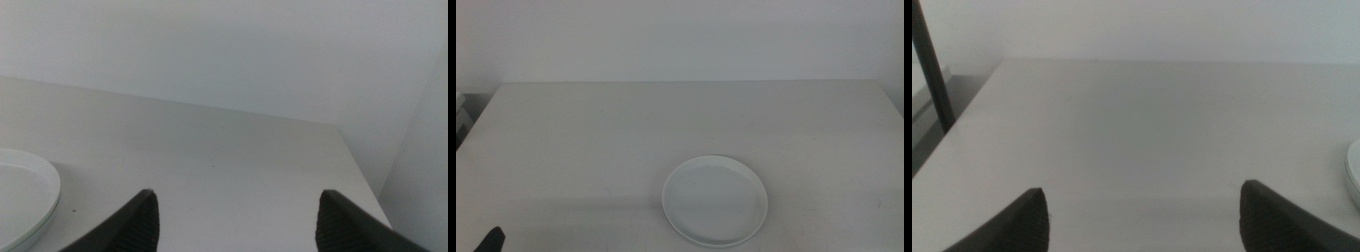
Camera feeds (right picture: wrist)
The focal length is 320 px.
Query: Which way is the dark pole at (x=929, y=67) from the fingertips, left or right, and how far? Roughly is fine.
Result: 27 cm to the left.
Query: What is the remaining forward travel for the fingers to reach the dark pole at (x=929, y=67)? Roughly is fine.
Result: 31 cm.
